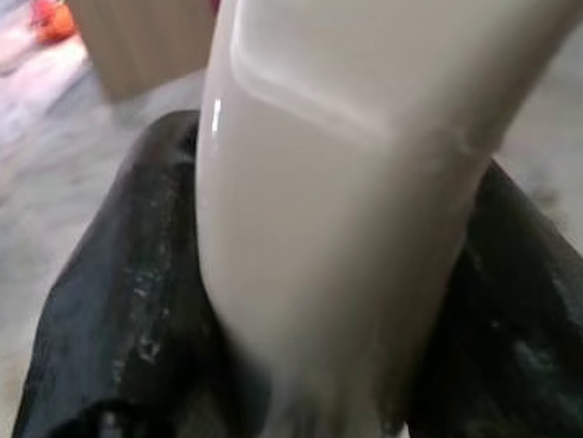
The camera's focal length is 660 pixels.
Q: distance from camera to the spot at (355, 415)?
Options: 0.140 metres | 0.067 metres | 0.097 metres
A: 0.067 metres
Q: What is the Euclidean distance between the spot at (235, 340) and the spot at (410, 30)?
Options: 0.148 metres | 0.037 metres | 0.019 metres | 0.074 metres
A: 0.037 metres
Q: 0.03 metres — is the spot at (235, 340) closer than that to the camera?
Options: Yes | No
A: No
Q: How far would I have to move to get from the spot at (355, 415) to the spot at (394, 412) in a straight line in metres?
A: 0.006 metres.
